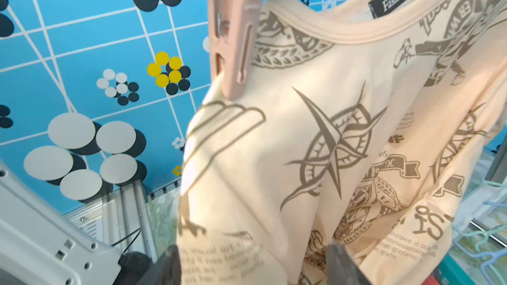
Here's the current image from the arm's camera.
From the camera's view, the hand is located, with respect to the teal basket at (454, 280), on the left.
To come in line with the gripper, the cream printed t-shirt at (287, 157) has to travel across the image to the left.
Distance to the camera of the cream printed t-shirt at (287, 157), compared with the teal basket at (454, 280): closer.
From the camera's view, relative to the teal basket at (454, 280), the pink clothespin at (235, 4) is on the left.
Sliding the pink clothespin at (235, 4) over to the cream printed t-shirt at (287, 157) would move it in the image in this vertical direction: down.
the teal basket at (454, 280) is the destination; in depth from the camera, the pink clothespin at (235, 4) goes farther
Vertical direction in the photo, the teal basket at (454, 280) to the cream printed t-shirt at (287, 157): up.
